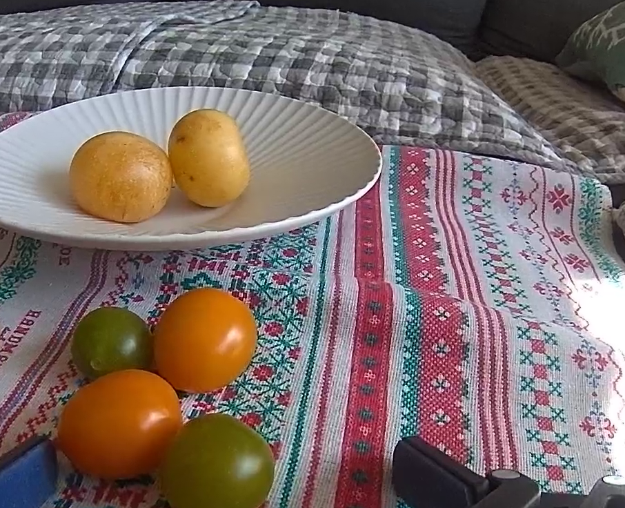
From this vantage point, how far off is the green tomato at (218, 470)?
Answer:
4.5 inches.
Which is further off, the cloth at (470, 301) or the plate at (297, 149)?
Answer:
The plate.
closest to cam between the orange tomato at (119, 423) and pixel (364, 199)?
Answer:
The orange tomato at (119, 423).
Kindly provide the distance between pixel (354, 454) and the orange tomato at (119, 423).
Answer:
2.8 inches.
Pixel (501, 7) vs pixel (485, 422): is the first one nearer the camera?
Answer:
No.
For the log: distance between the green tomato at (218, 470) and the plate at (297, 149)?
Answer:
8.3 inches.
